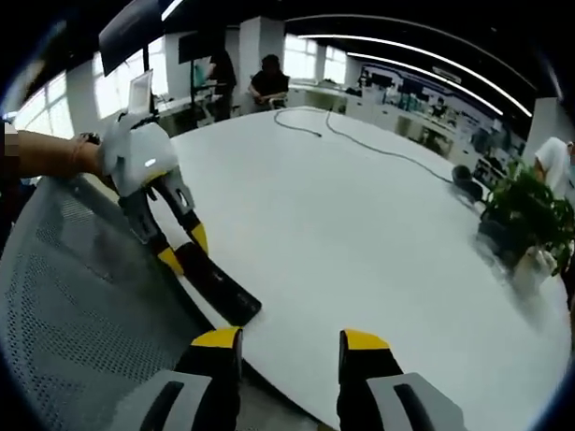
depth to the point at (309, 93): 2.807 m.
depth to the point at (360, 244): 0.302 m.
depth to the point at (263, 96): 2.072 m.
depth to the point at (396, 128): 2.240 m.
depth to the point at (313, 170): 0.476 m.
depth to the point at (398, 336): 0.186 m.
